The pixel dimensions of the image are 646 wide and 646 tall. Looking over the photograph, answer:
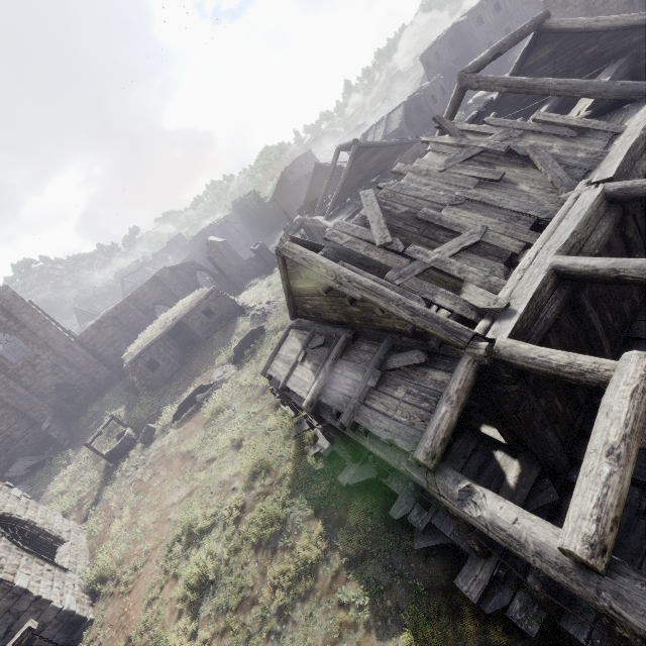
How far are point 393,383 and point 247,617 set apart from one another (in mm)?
7207

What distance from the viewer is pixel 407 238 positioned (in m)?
8.01

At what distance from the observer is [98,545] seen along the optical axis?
14.1 meters

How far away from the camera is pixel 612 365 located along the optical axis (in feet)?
14.3

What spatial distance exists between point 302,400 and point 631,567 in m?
7.75

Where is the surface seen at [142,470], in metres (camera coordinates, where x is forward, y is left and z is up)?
(17.19, 9.59, -7.87)

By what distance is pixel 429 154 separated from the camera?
9.62m

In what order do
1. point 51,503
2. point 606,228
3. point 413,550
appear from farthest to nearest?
point 51,503 → point 413,550 → point 606,228

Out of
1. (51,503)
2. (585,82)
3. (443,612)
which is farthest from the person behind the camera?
(51,503)

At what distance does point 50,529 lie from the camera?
13.6 m

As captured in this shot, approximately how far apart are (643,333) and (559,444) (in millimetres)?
3411

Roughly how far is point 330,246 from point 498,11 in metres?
51.8

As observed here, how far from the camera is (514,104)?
14898 millimetres

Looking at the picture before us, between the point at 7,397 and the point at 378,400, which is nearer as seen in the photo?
the point at 378,400

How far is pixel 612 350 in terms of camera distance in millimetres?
7176

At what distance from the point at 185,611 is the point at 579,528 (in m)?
10.8

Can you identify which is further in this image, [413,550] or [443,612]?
[413,550]

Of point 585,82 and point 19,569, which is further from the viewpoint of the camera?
point 19,569

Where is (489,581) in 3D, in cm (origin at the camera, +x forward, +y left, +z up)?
(592, -304, -475)

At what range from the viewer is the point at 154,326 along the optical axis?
2438cm

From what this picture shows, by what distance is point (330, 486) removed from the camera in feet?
33.6

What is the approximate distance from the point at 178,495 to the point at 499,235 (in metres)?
15.6

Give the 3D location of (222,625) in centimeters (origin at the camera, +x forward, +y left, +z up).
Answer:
(834, 259, -781)
